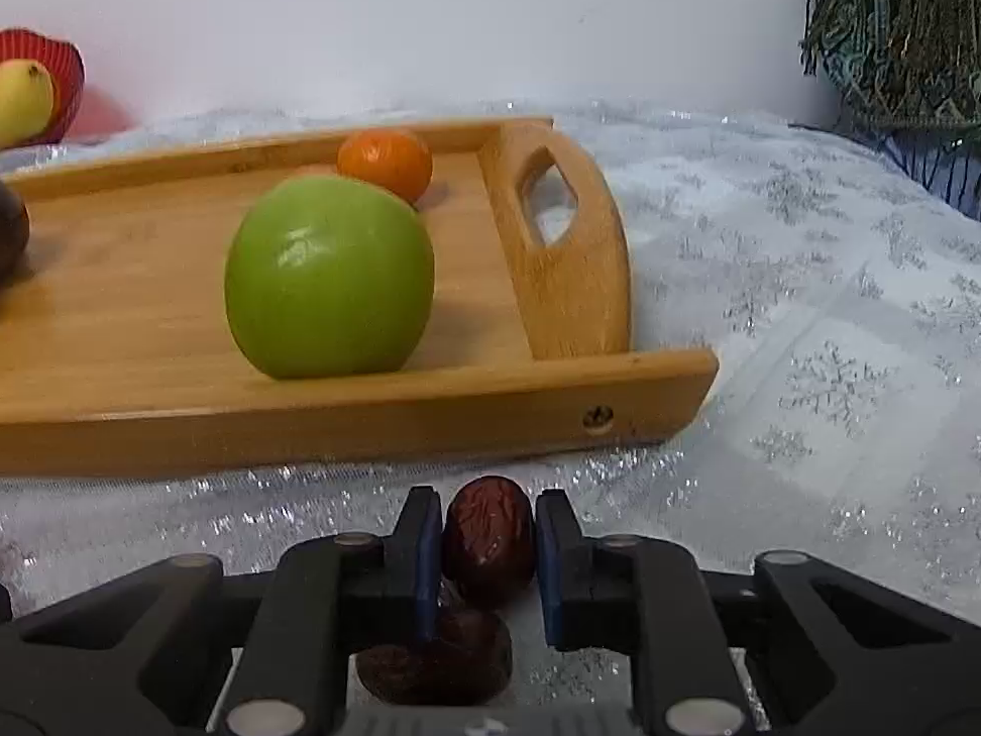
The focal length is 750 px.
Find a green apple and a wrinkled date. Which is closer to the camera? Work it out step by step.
Green apple: pixel (332, 265), depth ~ 18.2 cm
Wrinkled date: pixel (488, 555), depth ~ 12.7 cm
Comparison: 12.7 < 18.2
Answer: wrinkled date
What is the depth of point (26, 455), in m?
0.180
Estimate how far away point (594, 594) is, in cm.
9.4
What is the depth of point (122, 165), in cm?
38.9
